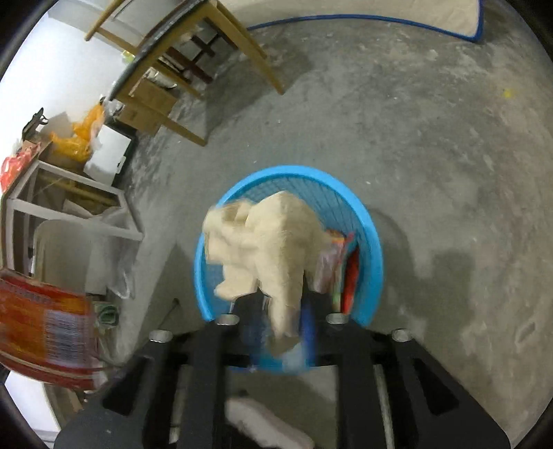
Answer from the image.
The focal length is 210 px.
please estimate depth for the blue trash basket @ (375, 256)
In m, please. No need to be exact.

Relative to the camera, the blue trash basket @ (375, 256) sits at a depth of 0.19m.

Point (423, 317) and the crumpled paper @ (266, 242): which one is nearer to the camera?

Of point (423, 317) and the crumpled paper @ (266, 242), the one in front from the camera's view is the crumpled paper @ (266, 242).

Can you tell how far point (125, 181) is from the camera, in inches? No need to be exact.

In camera coordinates, point (125, 181) has a depth of 44in.

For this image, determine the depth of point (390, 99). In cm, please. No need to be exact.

Point (390, 99) lies at roughly 42cm from the camera.

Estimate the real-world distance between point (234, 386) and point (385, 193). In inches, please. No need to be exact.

Taking depth into account, point (234, 386) and point (385, 193) are 25in apart.

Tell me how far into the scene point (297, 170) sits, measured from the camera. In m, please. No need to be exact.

Relative to the camera, point (297, 170) sits at a depth of 0.25m.

